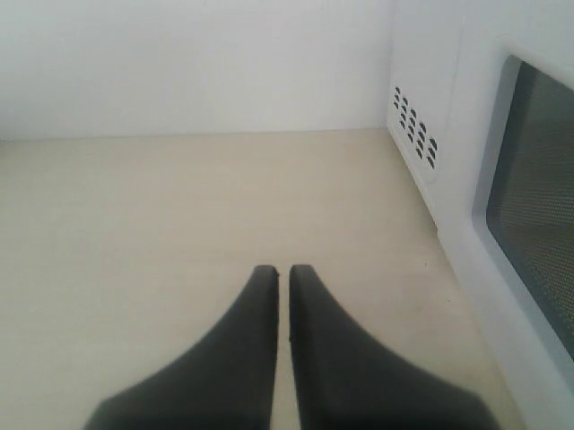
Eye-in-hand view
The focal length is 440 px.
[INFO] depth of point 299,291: 9.6cm
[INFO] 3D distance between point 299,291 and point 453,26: 34.4cm
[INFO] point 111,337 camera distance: 34.0cm
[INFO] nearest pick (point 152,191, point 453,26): Point 453,26
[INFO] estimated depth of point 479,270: 31.6cm
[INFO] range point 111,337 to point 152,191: 22.0cm
